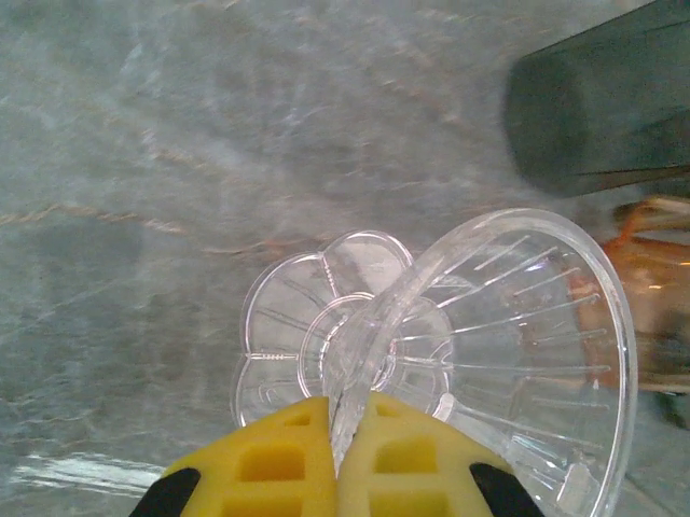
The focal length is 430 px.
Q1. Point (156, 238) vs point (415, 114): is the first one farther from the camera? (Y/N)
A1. N

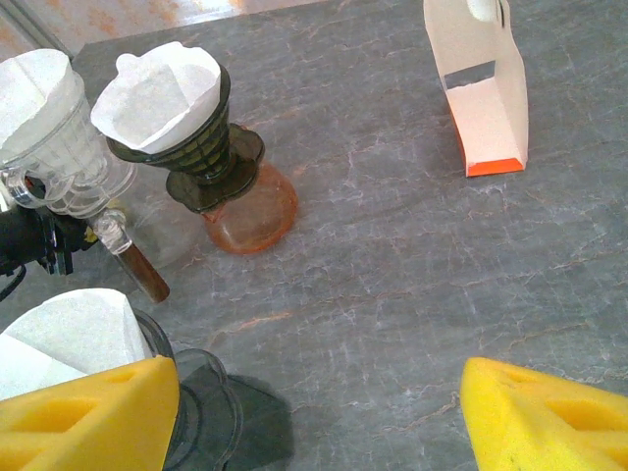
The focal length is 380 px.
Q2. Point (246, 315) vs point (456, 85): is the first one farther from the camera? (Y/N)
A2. N

